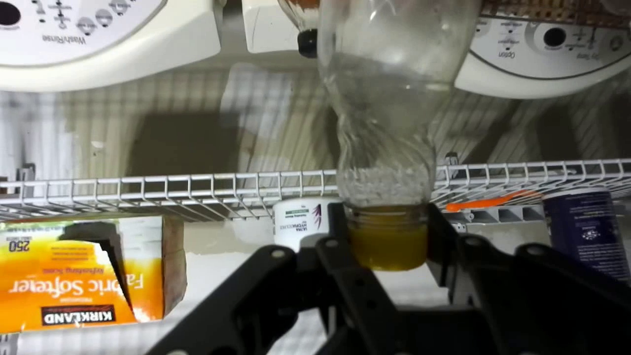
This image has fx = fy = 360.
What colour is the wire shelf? The wire shelf is white.
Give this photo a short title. Gripper at work in a laundry area
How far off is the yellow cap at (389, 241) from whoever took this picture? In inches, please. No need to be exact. 6in.
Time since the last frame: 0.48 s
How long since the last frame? It has been 0.48 s since the last frame.
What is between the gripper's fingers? The capped end of a clear plastic bottle is between the gripper's fingers.
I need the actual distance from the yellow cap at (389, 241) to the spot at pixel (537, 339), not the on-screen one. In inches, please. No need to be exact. 3in.
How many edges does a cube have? A cube has 12 edges.
